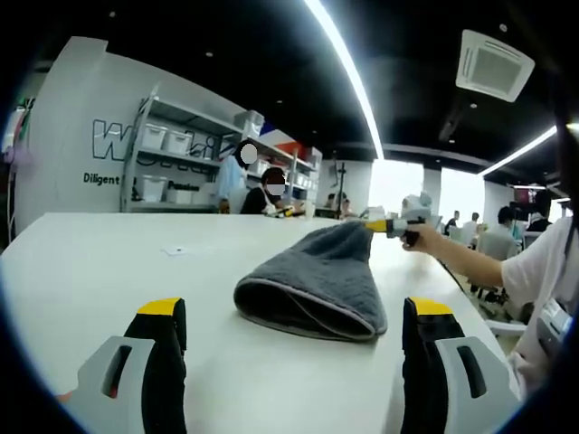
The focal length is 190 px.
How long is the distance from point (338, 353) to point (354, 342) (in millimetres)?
27

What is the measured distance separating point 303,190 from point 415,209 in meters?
4.908

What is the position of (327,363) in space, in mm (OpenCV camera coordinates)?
(31, 129, 131)

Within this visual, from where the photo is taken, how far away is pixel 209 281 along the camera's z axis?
263 mm

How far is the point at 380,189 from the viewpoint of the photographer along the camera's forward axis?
18.103ft

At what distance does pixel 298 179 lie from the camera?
4263 mm

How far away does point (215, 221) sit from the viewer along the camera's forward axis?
85.7 centimetres

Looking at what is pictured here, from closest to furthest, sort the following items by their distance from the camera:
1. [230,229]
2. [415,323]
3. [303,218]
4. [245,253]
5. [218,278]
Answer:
[415,323]
[218,278]
[245,253]
[230,229]
[303,218]

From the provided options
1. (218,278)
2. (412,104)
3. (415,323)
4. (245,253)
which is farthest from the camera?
(412,104)

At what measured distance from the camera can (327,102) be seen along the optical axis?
3.173 metres

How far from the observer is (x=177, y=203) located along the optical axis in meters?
1.949

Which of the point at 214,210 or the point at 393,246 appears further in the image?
the point at 214,210

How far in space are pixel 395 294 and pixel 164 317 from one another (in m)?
0.339

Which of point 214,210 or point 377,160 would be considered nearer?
point 214,210

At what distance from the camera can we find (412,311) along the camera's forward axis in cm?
7.8

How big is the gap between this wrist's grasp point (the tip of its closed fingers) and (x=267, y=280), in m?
0.057

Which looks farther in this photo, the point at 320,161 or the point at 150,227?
the point at 320,161

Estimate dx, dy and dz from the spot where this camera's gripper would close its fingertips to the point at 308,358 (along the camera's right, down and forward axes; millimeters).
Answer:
(16, 75, 13)

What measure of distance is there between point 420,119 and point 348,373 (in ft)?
14.652

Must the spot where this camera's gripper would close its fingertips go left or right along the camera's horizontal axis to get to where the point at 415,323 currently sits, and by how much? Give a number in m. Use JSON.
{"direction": "right", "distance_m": 0.062}

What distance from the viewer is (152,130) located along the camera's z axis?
1429 mm

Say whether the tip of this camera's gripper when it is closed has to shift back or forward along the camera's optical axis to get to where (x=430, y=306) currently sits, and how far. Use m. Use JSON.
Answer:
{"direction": "back", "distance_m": 0.048}

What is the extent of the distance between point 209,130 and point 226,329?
3.035m

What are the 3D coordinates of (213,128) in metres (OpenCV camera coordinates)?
(-1.170, -1.308, 2.454)

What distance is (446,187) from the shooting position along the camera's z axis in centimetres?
444.6

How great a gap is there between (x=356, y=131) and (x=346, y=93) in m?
1.767

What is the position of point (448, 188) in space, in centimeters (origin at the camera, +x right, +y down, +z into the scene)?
(474.4, -88.3, 441.2)
